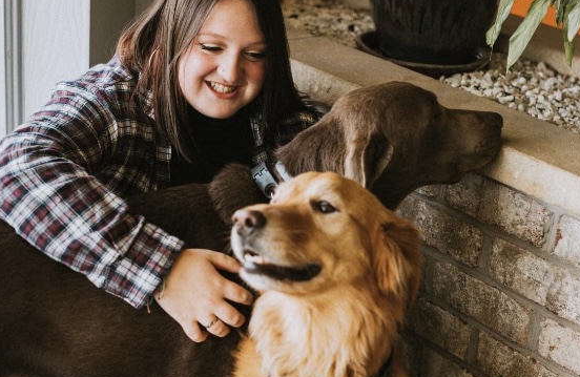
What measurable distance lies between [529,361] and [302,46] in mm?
1098

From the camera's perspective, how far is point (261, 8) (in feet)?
6.34

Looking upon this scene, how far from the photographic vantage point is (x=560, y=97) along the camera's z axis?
255 cm

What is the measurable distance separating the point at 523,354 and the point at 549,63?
121 cm

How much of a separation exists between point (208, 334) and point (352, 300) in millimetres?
384

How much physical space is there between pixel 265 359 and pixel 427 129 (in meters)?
0.65

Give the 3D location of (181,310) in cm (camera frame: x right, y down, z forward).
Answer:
(-21, 24, 171)

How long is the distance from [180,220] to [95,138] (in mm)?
277

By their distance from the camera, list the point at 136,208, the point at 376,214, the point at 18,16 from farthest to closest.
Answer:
the point at 18,16 > the point at 136,208 > the point at 376,214

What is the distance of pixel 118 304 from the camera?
1.73m

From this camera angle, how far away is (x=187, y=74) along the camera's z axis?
6.37ft

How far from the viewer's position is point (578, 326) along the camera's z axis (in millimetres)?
1911

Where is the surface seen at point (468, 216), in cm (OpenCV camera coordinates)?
(41, 7, 207)

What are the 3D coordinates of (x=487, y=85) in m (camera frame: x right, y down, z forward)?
(0.57, -0.30, 2.59)

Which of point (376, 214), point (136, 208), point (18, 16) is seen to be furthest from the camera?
point (18, 16)

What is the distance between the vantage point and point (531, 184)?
1895 millimetres

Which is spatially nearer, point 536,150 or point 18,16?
point 536,150

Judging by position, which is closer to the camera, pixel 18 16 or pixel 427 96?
pixel 427 96

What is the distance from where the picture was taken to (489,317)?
208cm

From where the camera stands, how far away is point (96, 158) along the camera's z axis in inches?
75.3

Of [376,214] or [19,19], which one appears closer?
[376,214]

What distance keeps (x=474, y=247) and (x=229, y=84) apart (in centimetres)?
68

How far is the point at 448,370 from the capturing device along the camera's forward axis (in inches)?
86.5
